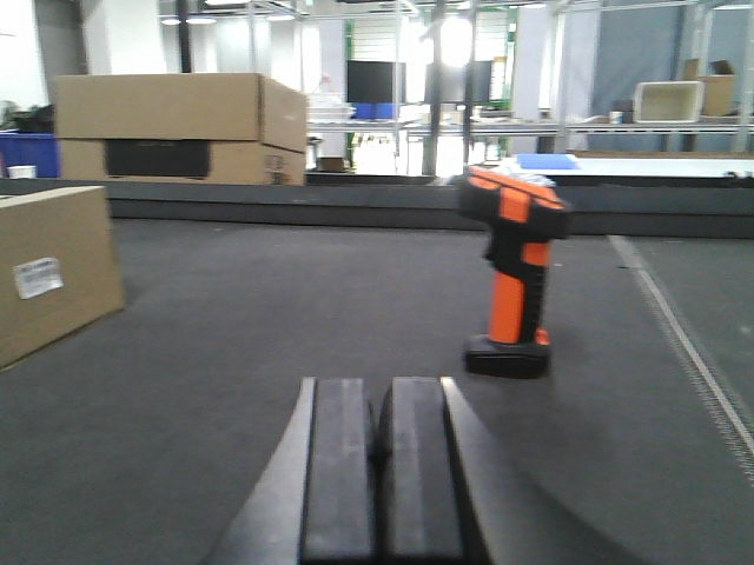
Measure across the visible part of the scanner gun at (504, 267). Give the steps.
Real span ≈ 17.3 cm
Opposite edges: (490, 374), (518, 174)
Span in pixels = √((518 - 490)² + (374 - 174)²) = 202 px
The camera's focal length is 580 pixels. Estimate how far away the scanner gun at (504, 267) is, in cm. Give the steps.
Depth = focal length × real span / span in pixels = 580 × 17.3 / 202 = 49.7 cm
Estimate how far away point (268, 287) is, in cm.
78.0
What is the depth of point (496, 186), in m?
0.454
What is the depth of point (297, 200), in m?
1.133
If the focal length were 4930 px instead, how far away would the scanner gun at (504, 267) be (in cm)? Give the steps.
Depth = focal length × real span / span in pixels = 4930 × 17.3 / 202 = 422.2 cm
